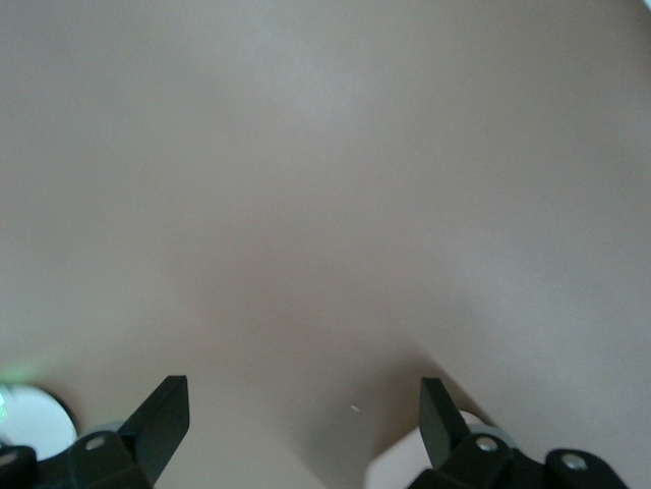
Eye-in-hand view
Pixel [228, 450] further away than pixel [177, 103]? (yes/no)
yes
I'd like the distance from the camera to pixel [31, 471]. In millimetres, please.
99 millimetres
Looking at this photo, would you say pixel [47, 472] is nearer to the camera than pixel [513, 396]? (yes/no)
yes
please estimate depth for pixel [449, 437]
In millimetres, please.
114 millimetres
Is distance camera to pixel [487, 369] smaller than 1000 millimetres? (yes/no)
yes
Distance from pixel [487, 369] to pixel [31, 471]? In millimetres, please.
541 millimetres
If you stretched a string from pixel [228, 450] straight to pixel [449, 437], how long would it be? In millimetres, please.
583 millimetres
Quick check: how far is pixel [47, 472] from pixel [177, 103]? In millimetres, please.
492 millimetres
